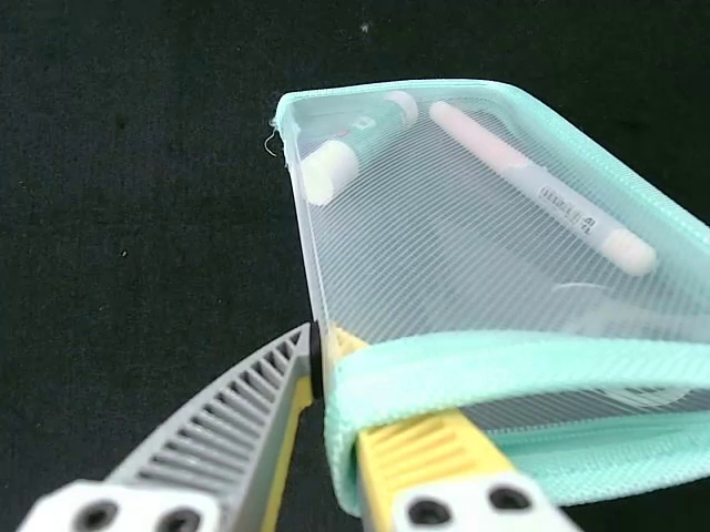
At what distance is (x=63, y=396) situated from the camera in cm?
25.1

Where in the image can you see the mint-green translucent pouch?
(477, 278)

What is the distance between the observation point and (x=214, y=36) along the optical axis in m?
0.301

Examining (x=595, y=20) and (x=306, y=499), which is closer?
(x=306, y=499)

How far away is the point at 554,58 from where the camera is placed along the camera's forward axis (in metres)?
0.298

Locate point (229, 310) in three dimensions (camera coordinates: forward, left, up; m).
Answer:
(0.261, 0.066, -0.023)

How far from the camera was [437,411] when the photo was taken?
90mm

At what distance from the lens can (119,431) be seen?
0.811 ft

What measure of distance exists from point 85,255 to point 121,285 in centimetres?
2.6

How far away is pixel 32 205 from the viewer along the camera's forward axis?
27.5 centimetres

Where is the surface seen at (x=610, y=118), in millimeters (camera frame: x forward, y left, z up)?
(289, -147, 85)

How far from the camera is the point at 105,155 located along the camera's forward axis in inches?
11.09

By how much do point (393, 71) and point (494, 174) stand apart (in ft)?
0.295

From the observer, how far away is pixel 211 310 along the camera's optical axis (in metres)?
0.261

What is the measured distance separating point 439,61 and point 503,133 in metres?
0.064

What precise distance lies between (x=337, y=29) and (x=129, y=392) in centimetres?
23.5
